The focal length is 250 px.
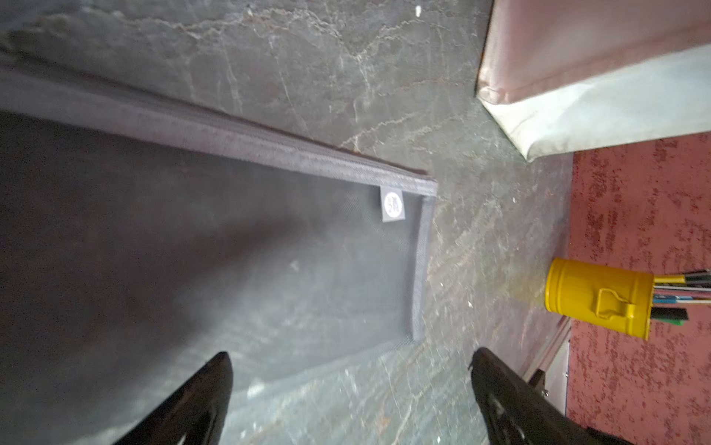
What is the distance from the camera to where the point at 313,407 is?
0.148 metres

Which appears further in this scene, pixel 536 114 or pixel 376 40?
pixel 536 114

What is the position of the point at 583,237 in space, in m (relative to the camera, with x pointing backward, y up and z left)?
(-0.524, -0.034, -0.486)

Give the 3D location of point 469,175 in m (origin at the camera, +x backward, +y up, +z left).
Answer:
(-0.238, 0.040, -0.111)

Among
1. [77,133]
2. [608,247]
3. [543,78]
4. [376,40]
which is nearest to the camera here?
[77,133]

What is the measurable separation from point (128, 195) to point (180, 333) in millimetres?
55

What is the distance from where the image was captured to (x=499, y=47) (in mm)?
233

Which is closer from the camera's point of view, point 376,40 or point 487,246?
point 376,40

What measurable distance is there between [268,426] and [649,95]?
368 millimetres

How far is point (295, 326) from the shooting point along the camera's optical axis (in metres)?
0.136

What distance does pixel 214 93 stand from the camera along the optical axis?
0.341 ft

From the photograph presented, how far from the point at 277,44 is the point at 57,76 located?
7.8 cm

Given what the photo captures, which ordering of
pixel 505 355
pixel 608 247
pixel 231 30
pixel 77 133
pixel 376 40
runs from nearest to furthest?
pixel 77 133, pixel 231 30, pixel 376 40, pixel 505 355, pixel 608 247

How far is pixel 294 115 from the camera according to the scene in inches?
4.96

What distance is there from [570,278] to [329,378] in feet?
1.445

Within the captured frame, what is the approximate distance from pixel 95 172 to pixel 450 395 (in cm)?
30.9

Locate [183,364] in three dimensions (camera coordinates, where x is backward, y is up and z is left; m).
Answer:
(-0.105, -0.057, 0.071)

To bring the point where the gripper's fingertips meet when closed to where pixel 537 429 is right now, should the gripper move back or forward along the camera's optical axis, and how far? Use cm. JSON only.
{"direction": "back", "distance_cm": 3.2}

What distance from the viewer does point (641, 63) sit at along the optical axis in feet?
0.531

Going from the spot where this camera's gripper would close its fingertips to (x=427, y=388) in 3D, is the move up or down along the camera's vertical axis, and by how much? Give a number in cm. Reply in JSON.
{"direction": "down", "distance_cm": 9.0}

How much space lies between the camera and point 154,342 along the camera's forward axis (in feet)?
0.322

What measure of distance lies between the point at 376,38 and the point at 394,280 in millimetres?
150

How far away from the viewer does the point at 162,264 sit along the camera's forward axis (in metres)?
0.098

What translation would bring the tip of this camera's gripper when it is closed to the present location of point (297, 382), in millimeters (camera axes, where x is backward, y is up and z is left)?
(-45, -34, 31)

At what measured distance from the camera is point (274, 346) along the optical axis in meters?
0.129

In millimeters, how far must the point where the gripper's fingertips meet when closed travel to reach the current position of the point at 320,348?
59
